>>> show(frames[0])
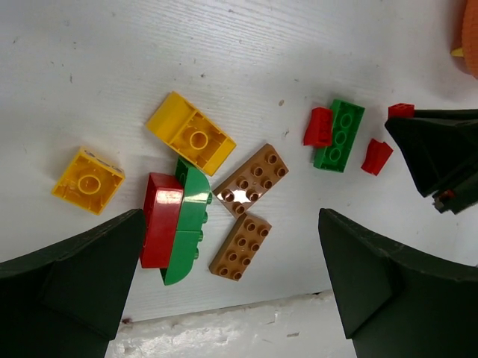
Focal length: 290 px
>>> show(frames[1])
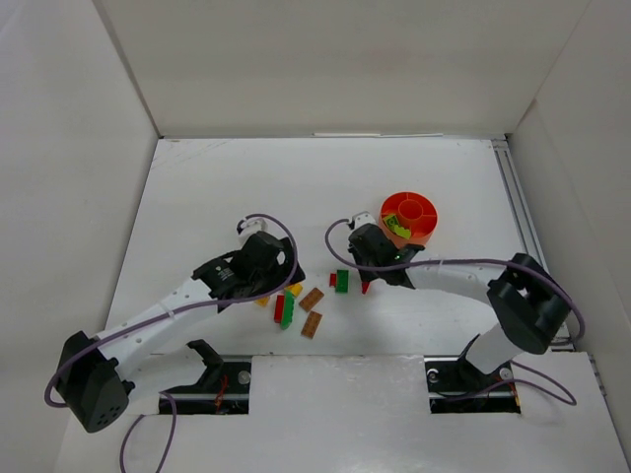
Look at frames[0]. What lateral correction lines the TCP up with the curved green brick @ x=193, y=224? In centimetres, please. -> 2.9 cm left
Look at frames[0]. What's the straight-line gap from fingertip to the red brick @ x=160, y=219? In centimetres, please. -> 7.3 cm
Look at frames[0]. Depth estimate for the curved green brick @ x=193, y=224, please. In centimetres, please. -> 21.4 cm
